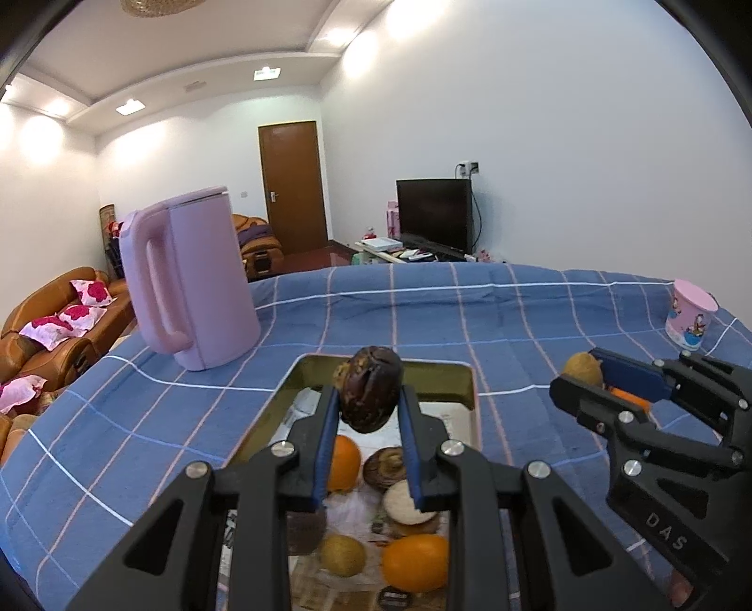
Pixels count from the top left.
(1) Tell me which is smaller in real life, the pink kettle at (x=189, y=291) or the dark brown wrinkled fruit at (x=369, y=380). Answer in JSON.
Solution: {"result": "dark brown wrinkled fruit"}
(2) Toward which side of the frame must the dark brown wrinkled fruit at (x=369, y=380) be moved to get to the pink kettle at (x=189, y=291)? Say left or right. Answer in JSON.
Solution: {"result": "left"}
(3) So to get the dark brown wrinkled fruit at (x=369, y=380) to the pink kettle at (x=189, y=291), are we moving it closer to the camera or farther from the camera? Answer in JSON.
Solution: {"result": "farther"}
